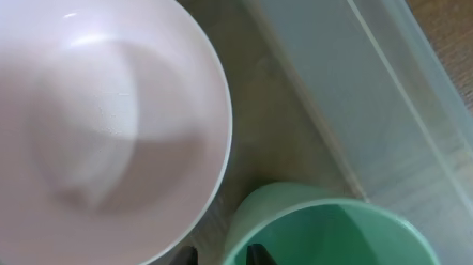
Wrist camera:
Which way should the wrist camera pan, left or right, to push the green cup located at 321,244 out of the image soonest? left
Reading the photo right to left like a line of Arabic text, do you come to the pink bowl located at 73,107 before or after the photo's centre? after
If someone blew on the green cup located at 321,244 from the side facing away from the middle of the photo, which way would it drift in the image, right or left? left
